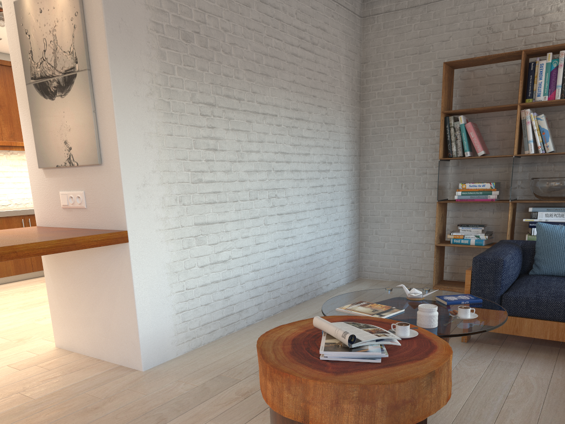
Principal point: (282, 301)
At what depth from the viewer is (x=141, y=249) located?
3024mm

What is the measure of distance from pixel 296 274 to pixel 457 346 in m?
1.72

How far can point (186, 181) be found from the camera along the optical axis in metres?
3.28

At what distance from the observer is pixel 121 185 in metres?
2.86

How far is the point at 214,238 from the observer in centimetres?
358

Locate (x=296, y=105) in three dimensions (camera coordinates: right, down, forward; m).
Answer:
(0.13, -1.75, 4.28)

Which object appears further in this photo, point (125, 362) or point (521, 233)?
point (521, 233)

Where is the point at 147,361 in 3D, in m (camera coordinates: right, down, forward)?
(-0.89, 0.40, 3.17)

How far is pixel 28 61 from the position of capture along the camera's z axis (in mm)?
3049

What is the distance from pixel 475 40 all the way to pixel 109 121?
3657 millimetres

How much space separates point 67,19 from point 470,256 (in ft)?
13.5

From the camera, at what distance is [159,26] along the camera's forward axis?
2949 millimetres

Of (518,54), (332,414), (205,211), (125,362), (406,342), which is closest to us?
(332,414)

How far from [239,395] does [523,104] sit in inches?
138

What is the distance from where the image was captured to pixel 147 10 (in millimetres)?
2860

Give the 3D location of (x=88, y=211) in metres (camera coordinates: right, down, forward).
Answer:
(-1.25, -0.58, 3.09)

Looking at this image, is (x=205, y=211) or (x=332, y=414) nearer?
(x=332, y=414)

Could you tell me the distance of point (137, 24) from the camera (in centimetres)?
282

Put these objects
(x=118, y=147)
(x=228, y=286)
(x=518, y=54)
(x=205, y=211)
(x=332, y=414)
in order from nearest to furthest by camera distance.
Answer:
(x=332, y=414) < (x=118, y=147) < (x=205, y=211) < (x=228, y=286) < (x=518, y=54)

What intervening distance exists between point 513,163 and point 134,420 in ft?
12.5

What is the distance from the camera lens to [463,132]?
14.8 feet

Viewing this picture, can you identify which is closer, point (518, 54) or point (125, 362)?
point (125, 362)

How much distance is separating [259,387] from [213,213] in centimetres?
139
